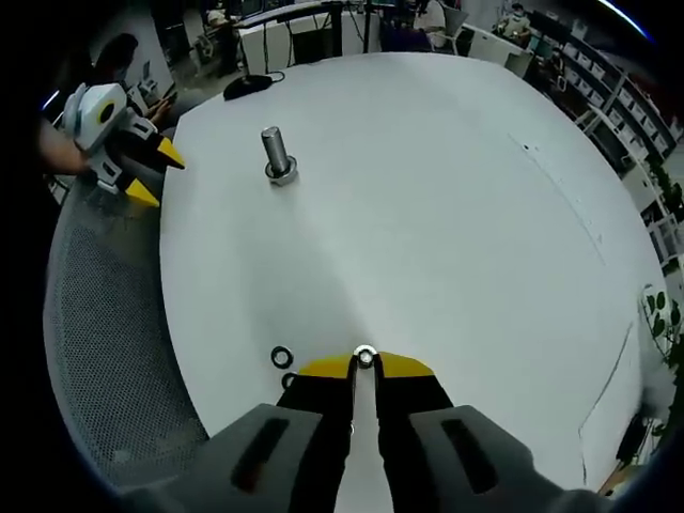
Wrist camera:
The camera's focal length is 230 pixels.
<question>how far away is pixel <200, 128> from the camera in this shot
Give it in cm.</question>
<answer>31.1 cm from the camera.</answer>
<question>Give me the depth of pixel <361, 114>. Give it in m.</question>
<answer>That's 0.299 m.</answer>
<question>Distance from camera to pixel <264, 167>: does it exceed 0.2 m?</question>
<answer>yep</answer>
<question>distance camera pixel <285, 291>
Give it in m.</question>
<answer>Maybe 0.190 m.</answer>
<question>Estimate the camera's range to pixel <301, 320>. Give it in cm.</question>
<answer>I'd estimate 18.0 cm.</answer>
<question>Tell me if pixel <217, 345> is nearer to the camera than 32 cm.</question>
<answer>yep</answer>
